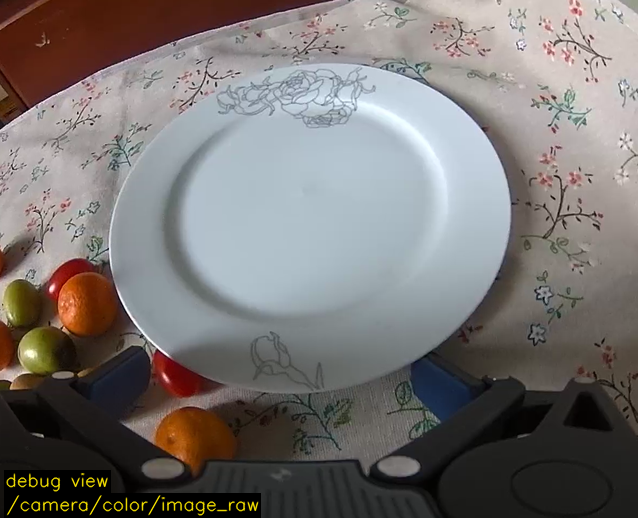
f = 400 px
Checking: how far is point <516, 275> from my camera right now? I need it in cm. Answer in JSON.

{"estimate_cm": 16.7}

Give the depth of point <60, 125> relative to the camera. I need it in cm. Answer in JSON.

{"estimate_cm": 28.9}

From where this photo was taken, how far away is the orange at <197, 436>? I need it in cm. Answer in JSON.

{"estimate_cm": 13.0}

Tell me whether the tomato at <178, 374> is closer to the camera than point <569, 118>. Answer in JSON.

{"estimate": true}

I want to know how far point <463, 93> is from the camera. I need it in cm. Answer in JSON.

{"estimate_cm": 22.8}

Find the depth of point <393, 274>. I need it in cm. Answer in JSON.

{"estimate_cm": 17.5}

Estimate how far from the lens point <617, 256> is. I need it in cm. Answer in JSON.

{"estimate_cm": 16.4}

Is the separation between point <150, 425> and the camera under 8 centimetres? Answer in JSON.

{"estimate": false}

